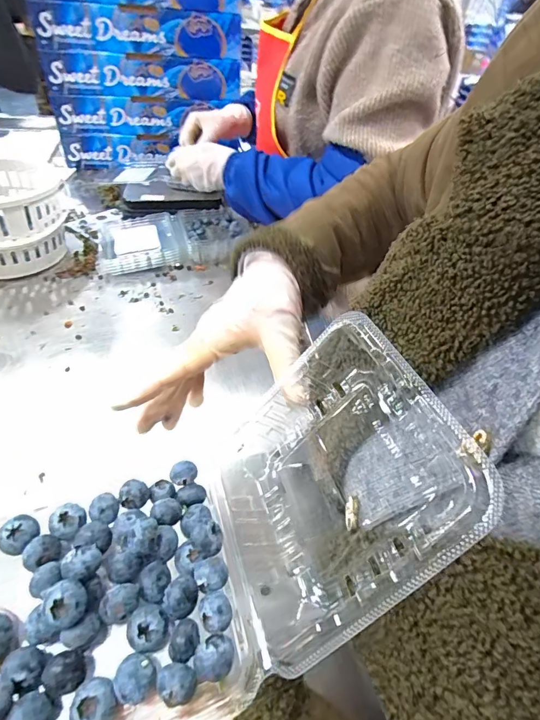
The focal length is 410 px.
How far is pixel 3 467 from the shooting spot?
40.1 cm

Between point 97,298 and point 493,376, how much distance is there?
0.53 m

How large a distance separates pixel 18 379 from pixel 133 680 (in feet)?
1.24

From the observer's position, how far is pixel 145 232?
65.5 centimetres

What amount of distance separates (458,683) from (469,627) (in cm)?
1.6

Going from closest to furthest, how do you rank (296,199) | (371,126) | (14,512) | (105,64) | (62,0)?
(14,512) → (371,126) → (296,199) → (62,0) → (105,64)

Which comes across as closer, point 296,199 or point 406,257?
point 406,257

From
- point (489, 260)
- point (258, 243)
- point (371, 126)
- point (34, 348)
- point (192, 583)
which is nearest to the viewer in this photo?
point (489, 260)

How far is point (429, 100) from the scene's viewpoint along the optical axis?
431 mm

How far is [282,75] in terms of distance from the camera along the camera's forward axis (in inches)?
20.74

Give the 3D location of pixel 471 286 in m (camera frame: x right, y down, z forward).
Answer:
(0.090, -0.034, 0.175)

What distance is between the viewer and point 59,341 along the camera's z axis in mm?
513

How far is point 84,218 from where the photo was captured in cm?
70.3

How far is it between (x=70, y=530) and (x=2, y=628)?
0.135 ft

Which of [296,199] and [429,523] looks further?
[296,199]

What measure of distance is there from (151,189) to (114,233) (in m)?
0.12

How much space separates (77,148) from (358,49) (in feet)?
2.15

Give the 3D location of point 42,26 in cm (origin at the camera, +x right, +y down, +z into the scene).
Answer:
(-40.4, -60.0, 66.9)

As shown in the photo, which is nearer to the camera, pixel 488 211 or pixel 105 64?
pixel 488 211

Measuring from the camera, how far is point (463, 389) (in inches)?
7.50

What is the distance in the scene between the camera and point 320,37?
0.45m

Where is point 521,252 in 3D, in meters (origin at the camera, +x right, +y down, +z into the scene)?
(0.101, -0.045, 0.156)

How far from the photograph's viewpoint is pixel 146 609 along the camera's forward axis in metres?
0.20
